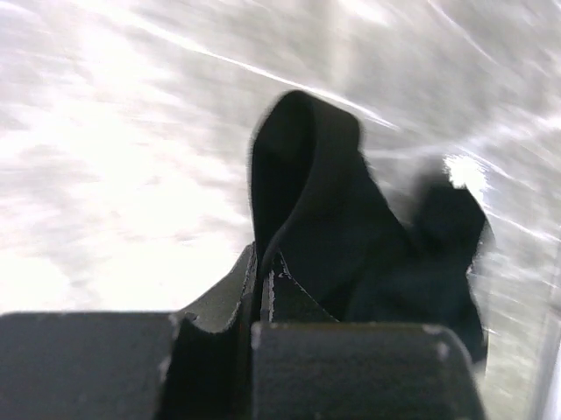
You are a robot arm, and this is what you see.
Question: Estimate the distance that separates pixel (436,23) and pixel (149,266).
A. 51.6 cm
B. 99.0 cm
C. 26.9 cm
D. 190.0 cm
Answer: C.

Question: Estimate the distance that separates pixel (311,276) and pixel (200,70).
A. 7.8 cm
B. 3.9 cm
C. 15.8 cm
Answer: C.

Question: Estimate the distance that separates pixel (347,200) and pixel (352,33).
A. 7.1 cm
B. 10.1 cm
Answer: B.

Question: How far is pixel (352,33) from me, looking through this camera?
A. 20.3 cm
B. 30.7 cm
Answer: A.

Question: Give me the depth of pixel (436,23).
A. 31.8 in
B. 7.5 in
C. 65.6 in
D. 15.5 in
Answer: B.

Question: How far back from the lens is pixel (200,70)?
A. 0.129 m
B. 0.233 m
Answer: B.

